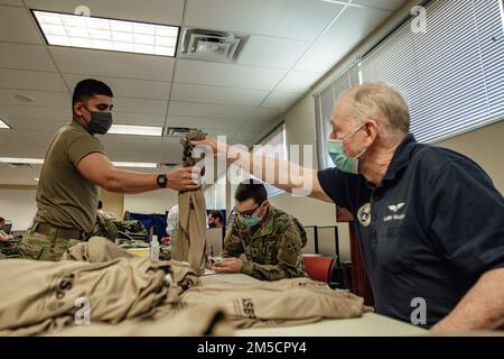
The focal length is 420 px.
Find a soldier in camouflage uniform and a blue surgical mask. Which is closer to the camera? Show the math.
Soldier in camouflage uniform: at (84, 177), depth ≈ 184.7 cm
Blue surgical mask: at (342, 156), depth ≈ 154.1 cm
Comparison: 154.1 < 184.7
Closer to the camera: blue surgical mask
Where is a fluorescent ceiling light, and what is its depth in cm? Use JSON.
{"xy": [108, 34], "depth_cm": 289.4}
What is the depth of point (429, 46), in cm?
243.6
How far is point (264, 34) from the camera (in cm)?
292.3
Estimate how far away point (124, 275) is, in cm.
100.8
